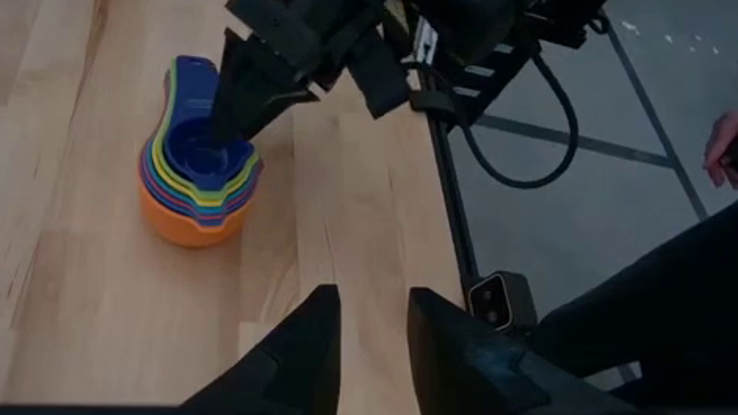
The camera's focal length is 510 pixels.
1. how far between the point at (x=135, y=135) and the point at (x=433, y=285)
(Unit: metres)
0.28 m
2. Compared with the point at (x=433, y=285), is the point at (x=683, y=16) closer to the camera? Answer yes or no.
no
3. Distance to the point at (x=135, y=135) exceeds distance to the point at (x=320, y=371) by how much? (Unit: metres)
0.34 m
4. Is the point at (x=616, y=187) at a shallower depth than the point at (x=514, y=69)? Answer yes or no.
no
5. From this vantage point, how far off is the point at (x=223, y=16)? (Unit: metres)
0.52 m
